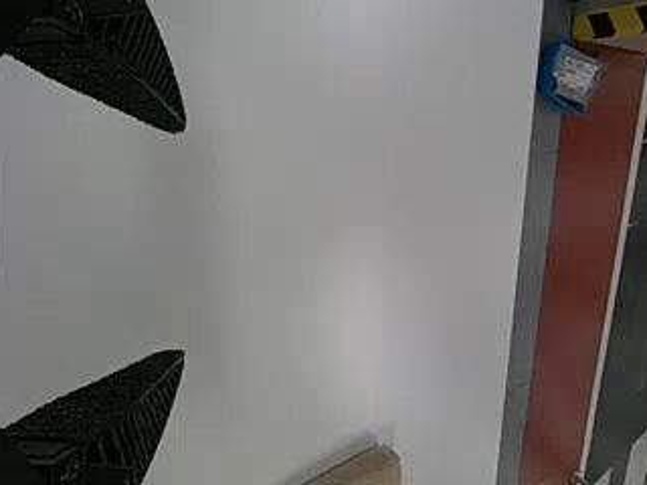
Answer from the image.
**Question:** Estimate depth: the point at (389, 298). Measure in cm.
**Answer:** About 40.0 cm.

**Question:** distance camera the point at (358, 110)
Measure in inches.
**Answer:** About 13.3 in.

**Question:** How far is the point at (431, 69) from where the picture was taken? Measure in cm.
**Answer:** About 36.8 cm.

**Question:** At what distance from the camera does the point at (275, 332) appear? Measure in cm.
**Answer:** About 34.0 cm.

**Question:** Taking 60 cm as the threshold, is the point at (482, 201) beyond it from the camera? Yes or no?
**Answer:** No.

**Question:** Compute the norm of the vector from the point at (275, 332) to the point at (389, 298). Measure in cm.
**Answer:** About 11.5 cm.

